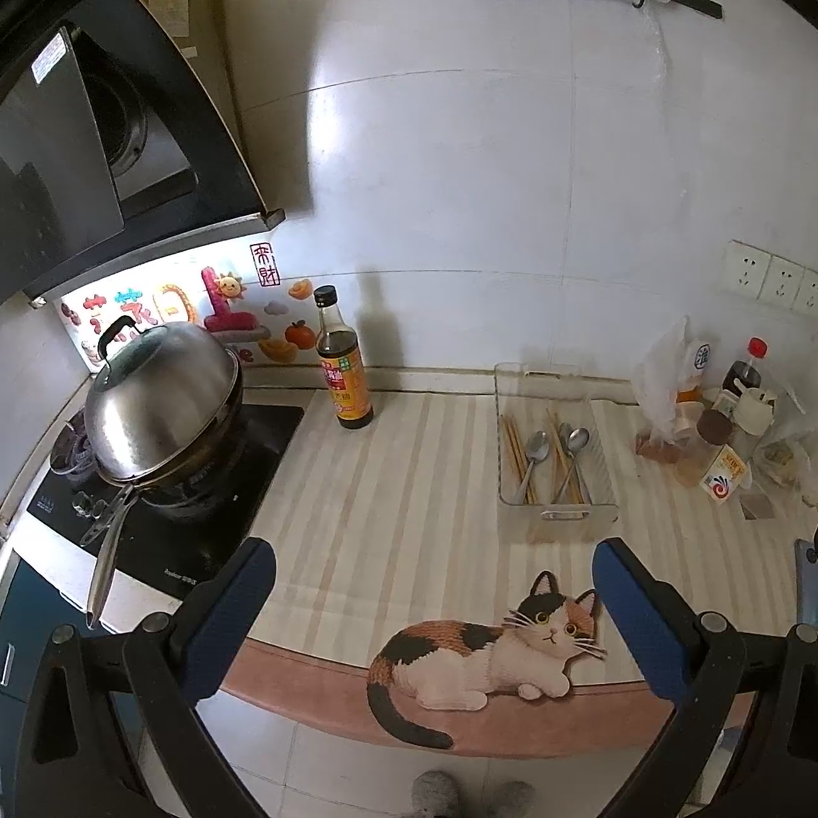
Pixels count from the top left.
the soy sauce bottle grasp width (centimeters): 5.9
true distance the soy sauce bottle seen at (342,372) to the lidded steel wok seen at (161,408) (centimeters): 26.0
